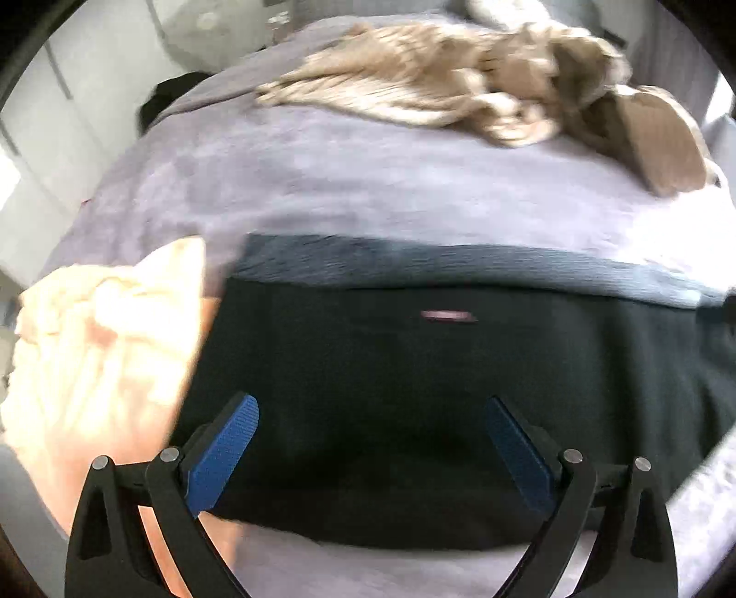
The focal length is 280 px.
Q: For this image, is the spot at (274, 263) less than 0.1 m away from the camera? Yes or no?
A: No.
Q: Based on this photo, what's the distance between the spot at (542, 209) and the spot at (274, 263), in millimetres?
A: 232 mm.
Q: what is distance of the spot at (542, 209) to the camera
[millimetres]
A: 211 mm.
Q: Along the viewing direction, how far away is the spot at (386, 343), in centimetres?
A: 16.0 cm.
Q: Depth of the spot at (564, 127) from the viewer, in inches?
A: 11.4 in.
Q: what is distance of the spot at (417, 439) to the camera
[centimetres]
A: 13.5 cm.
